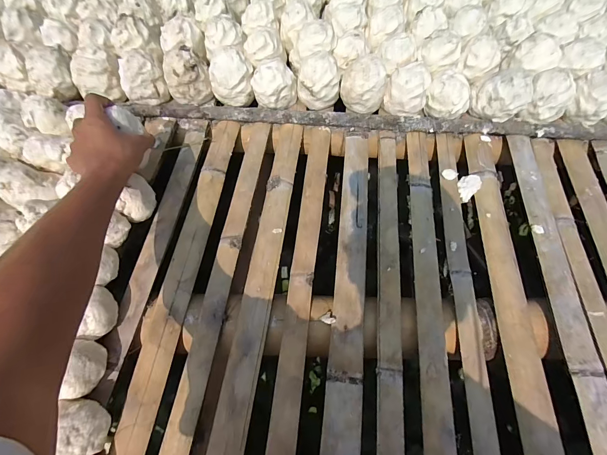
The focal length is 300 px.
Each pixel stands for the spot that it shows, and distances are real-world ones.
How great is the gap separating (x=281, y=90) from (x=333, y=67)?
0.336ft

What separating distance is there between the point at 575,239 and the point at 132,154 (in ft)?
2.243

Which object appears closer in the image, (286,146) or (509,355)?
(509,355)

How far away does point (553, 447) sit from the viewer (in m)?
0.347

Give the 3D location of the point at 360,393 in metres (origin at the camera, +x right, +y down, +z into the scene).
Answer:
(0.071, 0.208, 0.378)

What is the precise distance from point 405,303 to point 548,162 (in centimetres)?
41.0

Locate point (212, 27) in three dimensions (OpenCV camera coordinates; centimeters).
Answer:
(-17.4, -38.4, 57.9)

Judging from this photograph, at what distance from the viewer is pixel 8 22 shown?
594mm

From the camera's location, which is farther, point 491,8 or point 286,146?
point 491,8

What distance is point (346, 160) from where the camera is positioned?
21.72 inches

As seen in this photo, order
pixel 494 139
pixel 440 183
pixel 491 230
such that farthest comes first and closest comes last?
pixel 494 139, pixel 440 183, pixel 491 230

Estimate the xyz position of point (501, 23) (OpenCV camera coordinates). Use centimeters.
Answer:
(42.1, -43.4, 64.1)

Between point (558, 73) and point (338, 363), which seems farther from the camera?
point (558, 73)

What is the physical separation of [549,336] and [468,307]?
115 mm

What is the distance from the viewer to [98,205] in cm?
33.0

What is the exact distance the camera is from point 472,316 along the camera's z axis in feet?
1.394

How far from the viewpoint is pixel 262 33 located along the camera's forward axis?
57.4cm

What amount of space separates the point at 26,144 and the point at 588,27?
3.549 ft

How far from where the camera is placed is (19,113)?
1.770 feet

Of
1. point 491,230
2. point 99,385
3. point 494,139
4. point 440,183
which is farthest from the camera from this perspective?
point 494,139

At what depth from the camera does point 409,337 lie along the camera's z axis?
1.351 feet

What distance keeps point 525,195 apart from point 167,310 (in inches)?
23.60

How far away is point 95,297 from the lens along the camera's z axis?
396mm
